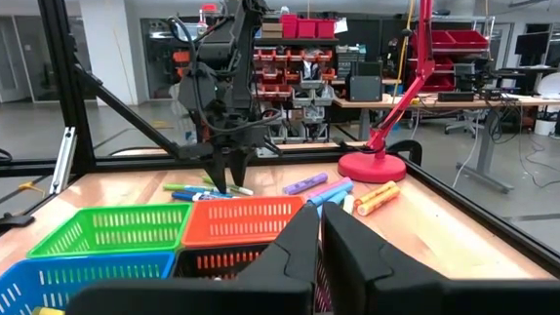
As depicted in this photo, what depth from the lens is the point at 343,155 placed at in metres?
0.763

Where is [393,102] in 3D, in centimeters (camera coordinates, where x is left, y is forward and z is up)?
(-73.7, 204.8, 35.3)

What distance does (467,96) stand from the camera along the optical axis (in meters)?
2.310

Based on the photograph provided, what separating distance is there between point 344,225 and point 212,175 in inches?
19.96

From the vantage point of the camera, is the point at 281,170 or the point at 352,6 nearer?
the point at 281,170

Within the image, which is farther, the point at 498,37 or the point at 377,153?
the point at 498,37

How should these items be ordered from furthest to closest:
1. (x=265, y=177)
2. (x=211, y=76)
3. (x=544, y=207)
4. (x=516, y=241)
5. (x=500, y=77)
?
(x=500, y=77) > (x=544, y=207) > (x=265, y=177) > (x=211, y=76) > (x=516, y=241)

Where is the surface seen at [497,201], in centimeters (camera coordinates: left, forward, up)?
(-148.0, 212.1, -30.0)

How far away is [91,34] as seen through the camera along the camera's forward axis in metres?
4.156

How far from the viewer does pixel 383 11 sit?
3.945 metres

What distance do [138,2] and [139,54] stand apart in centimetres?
63.8

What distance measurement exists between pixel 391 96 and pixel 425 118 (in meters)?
2.046

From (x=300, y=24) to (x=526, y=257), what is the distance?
6.603 feet

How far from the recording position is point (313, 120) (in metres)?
2.193

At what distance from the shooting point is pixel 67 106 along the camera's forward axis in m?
0.657

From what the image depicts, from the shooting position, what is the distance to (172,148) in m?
0.715

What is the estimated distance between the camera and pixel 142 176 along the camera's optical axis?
2.253 ft

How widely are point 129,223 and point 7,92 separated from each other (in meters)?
5.260

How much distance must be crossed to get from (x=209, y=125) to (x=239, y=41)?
0.171 metres

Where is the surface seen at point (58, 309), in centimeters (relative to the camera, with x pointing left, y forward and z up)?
(21.1, 30.3, -14.5)

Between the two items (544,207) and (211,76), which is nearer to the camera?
(211,76)

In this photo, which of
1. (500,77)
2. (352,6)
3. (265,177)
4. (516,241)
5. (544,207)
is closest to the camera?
(516,241)

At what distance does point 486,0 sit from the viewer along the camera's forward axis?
3922 mm
